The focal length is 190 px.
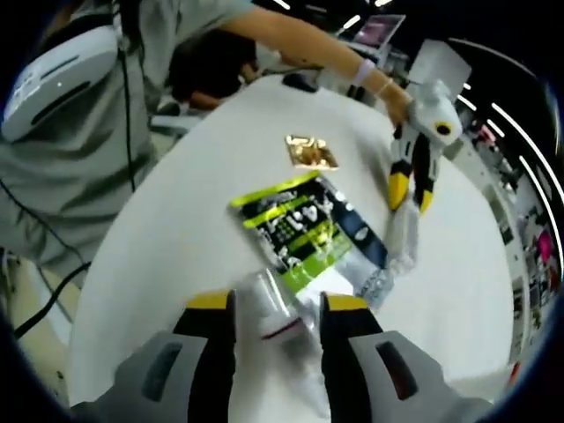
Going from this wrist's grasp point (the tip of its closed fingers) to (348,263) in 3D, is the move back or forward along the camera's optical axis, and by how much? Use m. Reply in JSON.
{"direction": "forward", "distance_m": 0.031}

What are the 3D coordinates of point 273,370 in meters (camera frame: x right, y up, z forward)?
(-0.005, -0.114, 0.099)

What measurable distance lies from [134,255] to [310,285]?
5.69 inches

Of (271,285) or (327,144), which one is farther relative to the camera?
(327,144)

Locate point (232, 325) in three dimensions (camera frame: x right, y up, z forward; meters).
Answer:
(-0.025, -0.058, 0.081)

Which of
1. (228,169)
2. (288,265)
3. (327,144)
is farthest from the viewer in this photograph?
(327,144)

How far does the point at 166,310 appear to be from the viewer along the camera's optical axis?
10.2cm

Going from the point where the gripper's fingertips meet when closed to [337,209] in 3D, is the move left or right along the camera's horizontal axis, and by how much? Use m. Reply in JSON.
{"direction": "right", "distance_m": 0.050}

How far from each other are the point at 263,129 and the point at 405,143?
0.21 metres

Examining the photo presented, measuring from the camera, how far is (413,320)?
0.486 feet

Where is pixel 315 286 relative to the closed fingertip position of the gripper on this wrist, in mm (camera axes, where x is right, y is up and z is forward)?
(17, -4, 10)

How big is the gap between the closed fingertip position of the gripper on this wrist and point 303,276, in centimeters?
1.5

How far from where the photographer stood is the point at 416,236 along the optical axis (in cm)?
18.0

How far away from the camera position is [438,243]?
0.22m

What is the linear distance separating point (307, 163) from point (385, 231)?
5.10 inches

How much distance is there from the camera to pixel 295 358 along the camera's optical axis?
0.348 feet

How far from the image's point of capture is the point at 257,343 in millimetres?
107

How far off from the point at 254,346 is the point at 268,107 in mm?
340

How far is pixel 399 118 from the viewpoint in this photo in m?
0.24

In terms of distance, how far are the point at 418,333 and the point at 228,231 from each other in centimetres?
24.3

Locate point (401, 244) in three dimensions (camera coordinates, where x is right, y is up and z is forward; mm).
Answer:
(133, -35, 171)

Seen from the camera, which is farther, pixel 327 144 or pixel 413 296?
pixel 327 144

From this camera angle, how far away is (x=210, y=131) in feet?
0.71

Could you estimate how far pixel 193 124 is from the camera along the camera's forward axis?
405 mm

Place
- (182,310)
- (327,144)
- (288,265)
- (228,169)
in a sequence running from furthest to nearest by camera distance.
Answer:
1. (327,144)
2. (228,169)
3. (288,265)
4. (182,310)

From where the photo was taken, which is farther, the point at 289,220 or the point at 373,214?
the point at 373,214

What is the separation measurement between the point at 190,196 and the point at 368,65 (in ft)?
1.17
